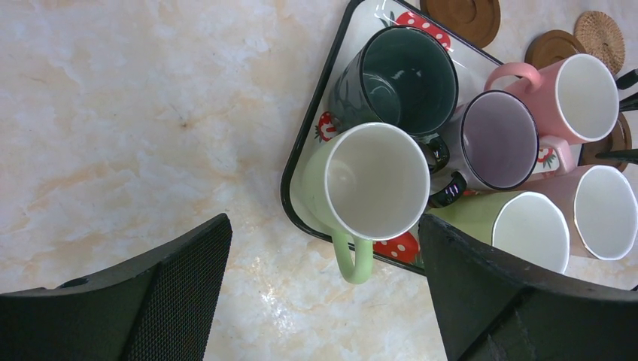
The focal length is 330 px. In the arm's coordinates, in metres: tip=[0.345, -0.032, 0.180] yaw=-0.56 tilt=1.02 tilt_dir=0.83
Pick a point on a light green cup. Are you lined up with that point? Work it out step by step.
Light green cup: at (366, 173)
Going straight down, the gripper lands at: (274, 222)
Offset right in the image ≈ 0.077 m
Offset up in the image ≈ 0.045 m
Image right, in the arm's axes = (cos(yaw), sin(yaw)) = (cos(-0.56), sin(-0.56)) = (0.847, -0.531)
Image up, in the arm's axes = (-sin(yaw), cos(yaw)) = (0.531, 0.847)
Move = offset right × image right + offset up × image up = 0.077 × (0.847, -0.531) + 0.045 × (0.531, 0.847) = (0.089, -0.003) m
Target = tip + move = (0.345, -0.032) + (0.089, -0.003) = (0.434, -0.035) m
Distance to move = √(0.089² + (-0.003)²) = 0.089 m
Lined up (within 0.02 m)? 0.089 ≥ 0.02, so no
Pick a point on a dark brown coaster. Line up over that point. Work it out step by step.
Dark brown coaster: at (470, 16)
Going straight down, the gripper lands at: (274, 222)
Offset right in the image ≈ 0.229 m
Offset up in the image ≈ 0.246 m
Image right, in the arm's axes = (cos(yaw), sin(yaw)) = (cos(-0.56), sin(-0.56)) = (0.847, -0.531)
Image up, in the arm's axes = (-sin(yaw), cos(yaw)) = (0.531, 0.847)
Move = offset right × image right + offset up × image up = 0.229 × (0.847, -0.531) + 0.246 × (0.531, 0.847) = (0.325, 0.087) m
Target = tip + move = (0.345, -0.032) + (0.325, 0.087) = (0.670, 0.055) m
Distance to move = √(0.325² + 0.087²) = 0.336 m
Lined up before moving (within 0.02 m)? 0.336 ≥ 0.02, so no
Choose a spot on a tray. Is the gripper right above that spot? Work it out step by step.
Tray: at (371, 15)
Going straight down, the gripper lands at: (274, 222)
Offset right in the image ≈ 0.098 m
Offset up in the image ≈ 0.223 m
Image right, in the arm's axes = (cos(yaw), sin(yaw)) = (cos(-0.56), sin(-0.56)) = (0.847, -0.531)
Image up, in the arm's axes = (-sin(yaw), cos(yaw)) = (0.531, 0.847)
Move = offset right × image right + offset up × image up = 0.098 × (0.847, -0.531) + 0.223 × (0.531, 0.847) = (0.201, 0.137) m
Target = tip + move = (0.345, -0.032) + (0.201, 0.137) = (0.546, 0.105) m
Distance to move = √(0.201² + 0.137²) = 0.243 m
Lined up (within 0.02 m)? 0.243 ≥ 0.02, so no
